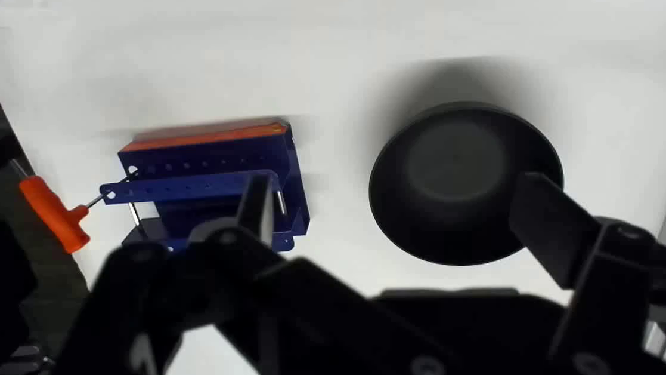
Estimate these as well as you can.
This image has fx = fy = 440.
the point at <326, 101> z-depth (cm)	45
matte-black bowl pixel	<456, 160>
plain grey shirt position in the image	no plain grey shirt visible
